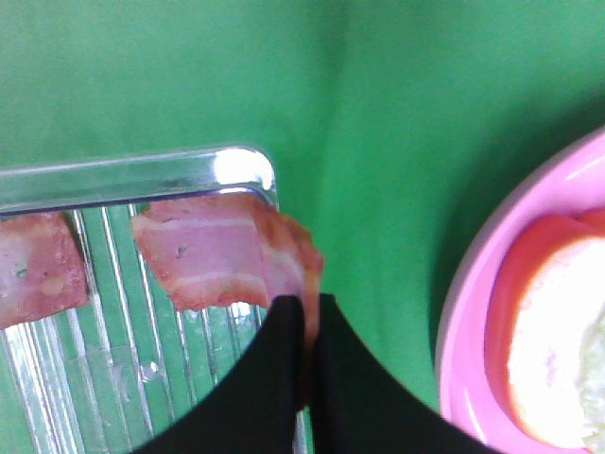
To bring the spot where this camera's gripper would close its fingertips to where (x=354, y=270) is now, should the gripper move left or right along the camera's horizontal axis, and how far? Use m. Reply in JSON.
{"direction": "right", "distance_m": 0.024}

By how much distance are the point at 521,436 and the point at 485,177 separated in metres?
0.116

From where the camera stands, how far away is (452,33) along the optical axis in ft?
0.594

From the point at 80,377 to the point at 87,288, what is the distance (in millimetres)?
45

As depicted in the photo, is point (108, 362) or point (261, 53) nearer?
point (261, 53)

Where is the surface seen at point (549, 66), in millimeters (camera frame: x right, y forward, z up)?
(97, 184, 55)

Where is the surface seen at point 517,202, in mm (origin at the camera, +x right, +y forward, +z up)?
(77, 168, 1)

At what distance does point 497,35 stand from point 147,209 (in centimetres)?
15.3

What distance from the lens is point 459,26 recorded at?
18.0 cm

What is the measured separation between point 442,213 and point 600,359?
7.9 centimetres

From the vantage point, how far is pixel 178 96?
18.5 centimetres

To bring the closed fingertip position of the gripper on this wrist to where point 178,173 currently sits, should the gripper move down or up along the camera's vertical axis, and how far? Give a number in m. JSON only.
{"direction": "up", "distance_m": 0.042}

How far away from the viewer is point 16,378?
0.688ft

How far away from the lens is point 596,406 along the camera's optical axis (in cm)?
18.3

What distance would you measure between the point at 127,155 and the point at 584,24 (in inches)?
7.34

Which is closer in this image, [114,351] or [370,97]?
[370,97]

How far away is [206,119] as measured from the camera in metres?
0.187

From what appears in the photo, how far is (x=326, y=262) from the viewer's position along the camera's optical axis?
202 mm

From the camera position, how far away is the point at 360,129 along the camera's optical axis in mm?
189

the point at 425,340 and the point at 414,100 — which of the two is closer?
the point at 414,100

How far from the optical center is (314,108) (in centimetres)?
18.7

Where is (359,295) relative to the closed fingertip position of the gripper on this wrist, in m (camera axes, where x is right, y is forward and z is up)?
(0.026, 0.085, -0.008)

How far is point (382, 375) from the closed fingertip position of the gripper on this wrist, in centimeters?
4.3

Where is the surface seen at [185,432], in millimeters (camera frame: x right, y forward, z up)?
(-16, 64, -31)

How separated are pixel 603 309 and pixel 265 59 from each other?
6.27 inches
